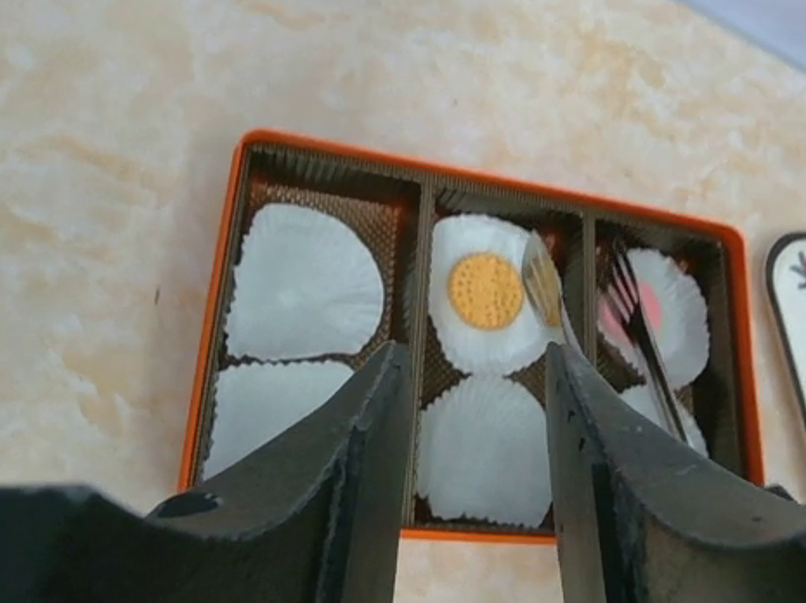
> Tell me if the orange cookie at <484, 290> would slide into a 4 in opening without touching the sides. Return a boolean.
True
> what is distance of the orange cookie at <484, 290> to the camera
0.459 m
